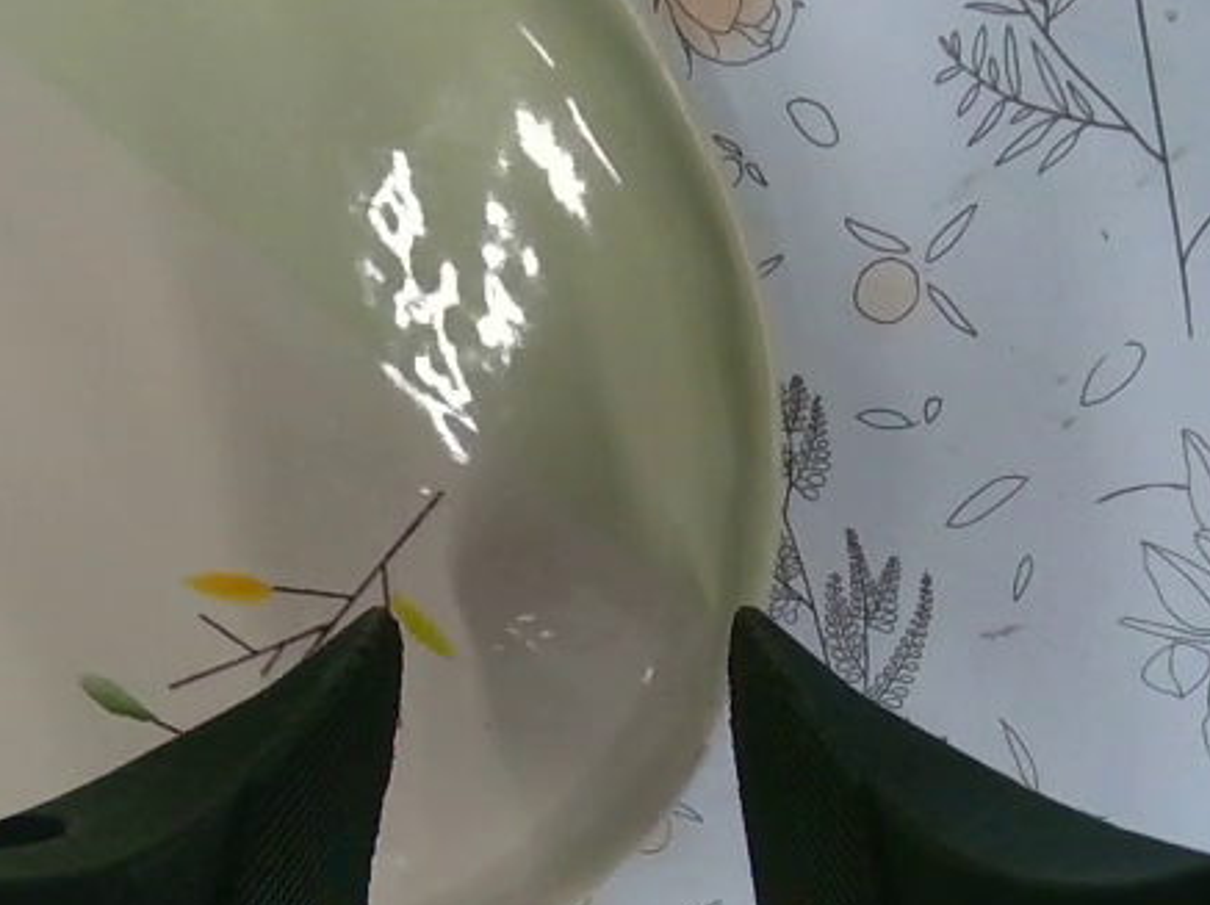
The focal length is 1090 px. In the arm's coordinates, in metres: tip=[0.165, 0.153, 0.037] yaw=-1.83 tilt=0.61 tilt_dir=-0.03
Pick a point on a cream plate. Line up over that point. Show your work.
Cream plate: pixel (217, 256)
Going straight down, the gripper lands at: (587, 571)
Error right in the picture ≈ -0.056 m
Error up in the picture ≈ 0.049 m
Picture right, in the arm's axes = (cos(yaw), sin(yaw)) = (cos(-1.83), sin(-1.83)) = (-0.256, -0.967)
Picture up, in the arm's axes = (-sin(yaw), cos(yaw)) = (0.967, -0.256)
Move = error right × picture right + error up × picture up = -0.056 × (-0.256, -0.967) + 0.049 × (0.967, -0.256) = (0.062, 0.042) m
Target = tip + move = (0.165, 0.153) + (0.062, 0.042) = (0.227, 0.195) m
Length of the move = √(0.062² + 0.042²) = 0.075 m
Lined up already (within 0.02 m)? 0.075 ≥ 0.02, so no
